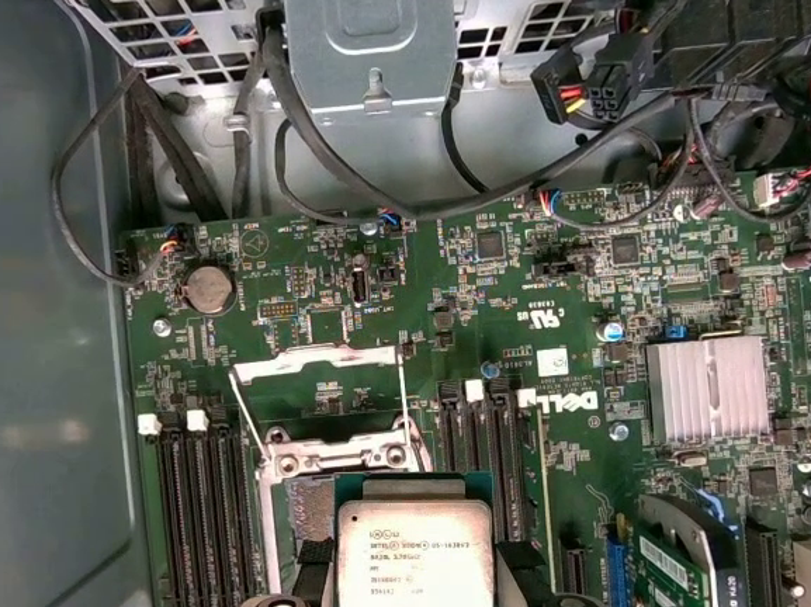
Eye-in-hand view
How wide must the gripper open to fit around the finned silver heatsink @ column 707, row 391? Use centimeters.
approximately 4.6 cm
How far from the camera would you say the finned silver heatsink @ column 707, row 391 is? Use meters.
approximately 0.228 m
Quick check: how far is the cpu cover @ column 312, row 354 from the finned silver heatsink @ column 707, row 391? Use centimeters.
approximately 16.6 cm
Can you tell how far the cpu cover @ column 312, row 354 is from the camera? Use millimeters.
approximately 243 mm
